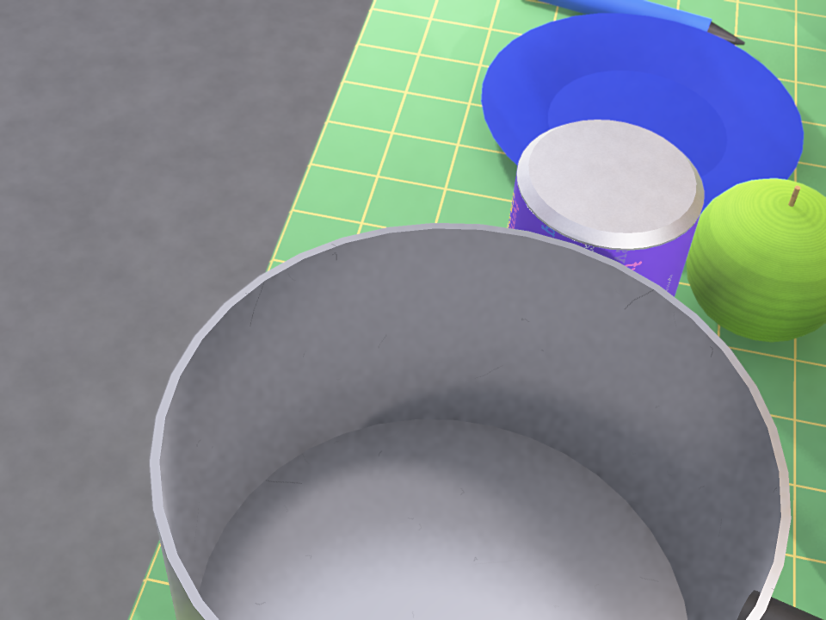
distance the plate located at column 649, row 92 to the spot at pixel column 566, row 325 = 10.3 inches
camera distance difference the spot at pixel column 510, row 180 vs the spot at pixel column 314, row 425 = 5.3 inches
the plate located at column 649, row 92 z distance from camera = 27.9 inches
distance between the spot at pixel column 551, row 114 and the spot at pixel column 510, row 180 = 2.2 inches
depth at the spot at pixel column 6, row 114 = 79.9 inches
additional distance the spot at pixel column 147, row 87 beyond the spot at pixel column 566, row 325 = 63.3 inches
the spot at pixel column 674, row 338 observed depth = 17.9 inches
